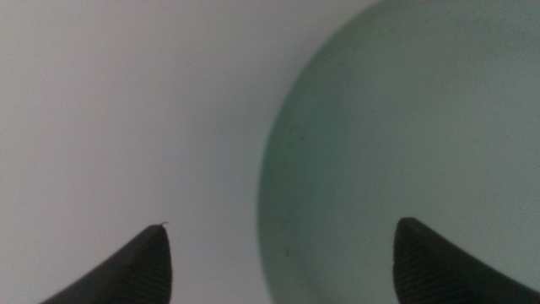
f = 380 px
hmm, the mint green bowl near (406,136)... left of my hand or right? Right.
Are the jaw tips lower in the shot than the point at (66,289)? No.
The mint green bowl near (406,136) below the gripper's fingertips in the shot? No.
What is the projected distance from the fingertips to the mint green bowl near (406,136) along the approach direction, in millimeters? 65 mm.
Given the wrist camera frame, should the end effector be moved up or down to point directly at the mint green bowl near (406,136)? Up.
